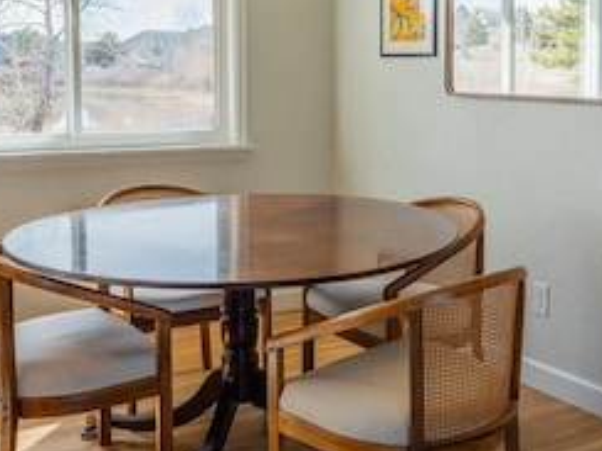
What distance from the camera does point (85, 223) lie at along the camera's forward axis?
2792 mm

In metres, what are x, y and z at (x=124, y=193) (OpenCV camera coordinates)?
(-0.67, -0.13, 3.48)

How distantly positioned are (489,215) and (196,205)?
122 cm

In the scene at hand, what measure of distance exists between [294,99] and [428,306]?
8.69ft

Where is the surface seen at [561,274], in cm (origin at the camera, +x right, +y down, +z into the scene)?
(97, 18, 330)

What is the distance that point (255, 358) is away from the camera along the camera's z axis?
110 inches

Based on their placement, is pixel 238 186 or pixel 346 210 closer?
pixel 346 210

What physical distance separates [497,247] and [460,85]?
69cm

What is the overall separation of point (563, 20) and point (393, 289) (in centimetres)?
123

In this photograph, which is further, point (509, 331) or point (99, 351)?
point (99, 351)

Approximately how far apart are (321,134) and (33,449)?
218 centimetres

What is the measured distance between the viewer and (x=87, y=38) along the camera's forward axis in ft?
13.1

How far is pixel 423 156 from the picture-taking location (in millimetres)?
3949

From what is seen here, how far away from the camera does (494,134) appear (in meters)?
3.54

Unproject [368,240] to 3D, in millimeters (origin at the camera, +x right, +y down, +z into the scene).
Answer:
(193, 39, 2521)

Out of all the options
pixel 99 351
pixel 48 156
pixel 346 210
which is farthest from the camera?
pixel 48 156

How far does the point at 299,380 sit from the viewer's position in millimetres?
2308

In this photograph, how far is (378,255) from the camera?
2.34 m

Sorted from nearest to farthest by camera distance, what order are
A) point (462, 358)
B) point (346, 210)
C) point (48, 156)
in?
point (462, 358) < point (346, 210) < point (48, 156)

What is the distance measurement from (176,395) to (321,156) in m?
1.63

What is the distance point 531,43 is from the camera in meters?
3.29

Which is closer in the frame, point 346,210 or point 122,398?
point 122,398

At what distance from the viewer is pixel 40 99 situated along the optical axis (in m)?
3.96
